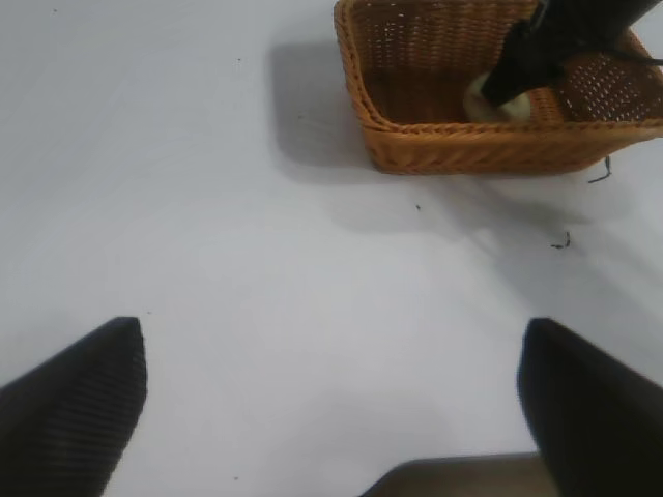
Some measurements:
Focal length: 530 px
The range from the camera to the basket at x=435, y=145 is 38.3 cm.
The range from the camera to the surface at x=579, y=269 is 40.9 cm.
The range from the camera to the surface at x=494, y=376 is 35.3 cm.
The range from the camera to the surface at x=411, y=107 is 48.3 cm.
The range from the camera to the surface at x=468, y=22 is 48.3 cm.
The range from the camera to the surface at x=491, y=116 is 45.3 cm.
